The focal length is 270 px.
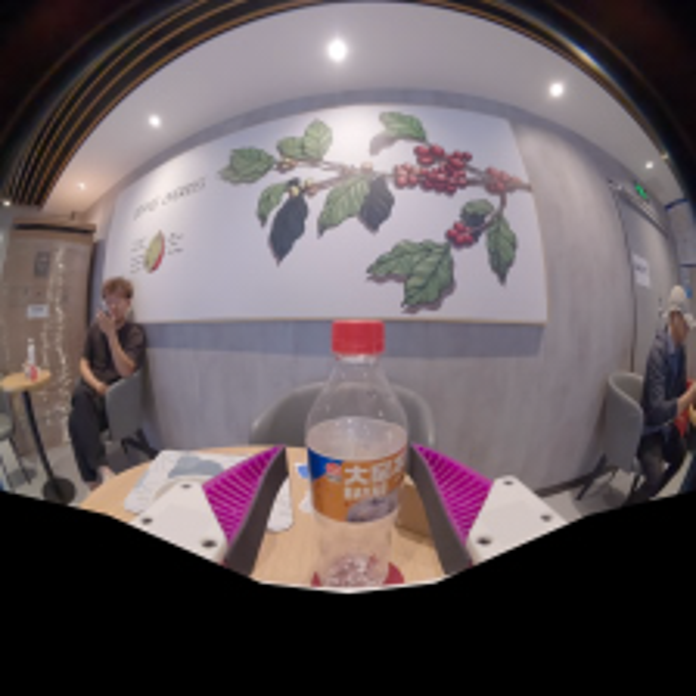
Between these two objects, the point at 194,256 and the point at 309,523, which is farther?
the point at 194,256

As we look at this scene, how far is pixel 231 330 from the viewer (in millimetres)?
1320

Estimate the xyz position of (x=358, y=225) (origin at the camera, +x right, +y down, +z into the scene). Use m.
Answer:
(0.047, -0.534, 1.115)

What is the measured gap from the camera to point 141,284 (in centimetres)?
139.4

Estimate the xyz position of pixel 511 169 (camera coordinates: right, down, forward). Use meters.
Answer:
(0.826, -0.900, 0.955)

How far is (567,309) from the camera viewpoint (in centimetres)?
103.6

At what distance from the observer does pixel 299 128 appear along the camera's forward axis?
109.5cm

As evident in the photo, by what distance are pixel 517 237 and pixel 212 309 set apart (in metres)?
1.55

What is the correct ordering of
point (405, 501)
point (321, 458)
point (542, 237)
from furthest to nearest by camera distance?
point (542, 237)
point (405, 501)
point (321, 458)

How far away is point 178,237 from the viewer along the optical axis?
50.87 inches

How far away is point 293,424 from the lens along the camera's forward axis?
101.9 centimetres

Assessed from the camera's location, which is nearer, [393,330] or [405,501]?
[405,501]

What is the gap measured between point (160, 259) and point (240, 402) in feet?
3.42

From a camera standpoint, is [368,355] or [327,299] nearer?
[368,355]

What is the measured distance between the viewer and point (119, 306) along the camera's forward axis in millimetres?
1226

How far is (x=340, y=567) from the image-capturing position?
0.15 metres

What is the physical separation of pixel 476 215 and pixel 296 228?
83.2 cm

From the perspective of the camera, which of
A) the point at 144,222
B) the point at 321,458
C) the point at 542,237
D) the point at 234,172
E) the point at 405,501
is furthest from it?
the point at 144,222

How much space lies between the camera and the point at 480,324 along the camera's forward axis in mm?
1118

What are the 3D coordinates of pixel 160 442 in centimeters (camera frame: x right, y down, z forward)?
(-138.4, 70.6, 154.4)

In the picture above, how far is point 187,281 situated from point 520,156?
195.9 cm

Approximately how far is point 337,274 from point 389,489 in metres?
1.10

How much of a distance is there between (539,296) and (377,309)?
0.78m
